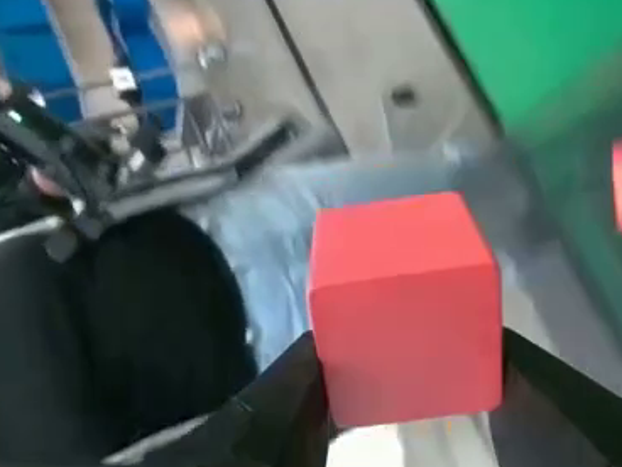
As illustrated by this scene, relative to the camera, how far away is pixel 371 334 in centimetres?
9.1

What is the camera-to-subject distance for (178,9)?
10.223 feet

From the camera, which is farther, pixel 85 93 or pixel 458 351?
pixel 85 93

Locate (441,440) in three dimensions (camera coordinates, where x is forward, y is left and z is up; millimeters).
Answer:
(2230, -551, -870)

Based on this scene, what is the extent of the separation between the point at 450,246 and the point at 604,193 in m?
0.20

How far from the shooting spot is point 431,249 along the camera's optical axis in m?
0.10

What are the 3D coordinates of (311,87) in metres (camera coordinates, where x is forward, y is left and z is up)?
(2.176, -0.007, 0.571)

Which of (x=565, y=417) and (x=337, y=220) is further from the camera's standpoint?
(x=337, y=220)

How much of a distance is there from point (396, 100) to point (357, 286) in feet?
5.46

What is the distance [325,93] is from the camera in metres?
2.10

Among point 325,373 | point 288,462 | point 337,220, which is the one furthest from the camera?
point 337,220

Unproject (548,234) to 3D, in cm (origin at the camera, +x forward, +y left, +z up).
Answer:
(28.1, -12.5, 0.0)

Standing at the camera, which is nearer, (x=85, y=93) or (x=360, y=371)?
(x=360, y=371)

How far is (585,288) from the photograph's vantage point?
0.28 metres

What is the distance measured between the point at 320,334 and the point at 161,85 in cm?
299.9

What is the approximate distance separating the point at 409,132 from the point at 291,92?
2.678ft

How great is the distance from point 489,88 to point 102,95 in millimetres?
2791

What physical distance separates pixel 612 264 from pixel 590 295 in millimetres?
22

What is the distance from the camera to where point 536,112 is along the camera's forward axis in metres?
0.28

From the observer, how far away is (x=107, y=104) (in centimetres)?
281.3

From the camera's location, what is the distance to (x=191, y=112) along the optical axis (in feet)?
9.85

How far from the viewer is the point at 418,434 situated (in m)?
2.41

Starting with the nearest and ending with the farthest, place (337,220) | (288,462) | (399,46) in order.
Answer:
(288,462) → (337,220) → (399,46)
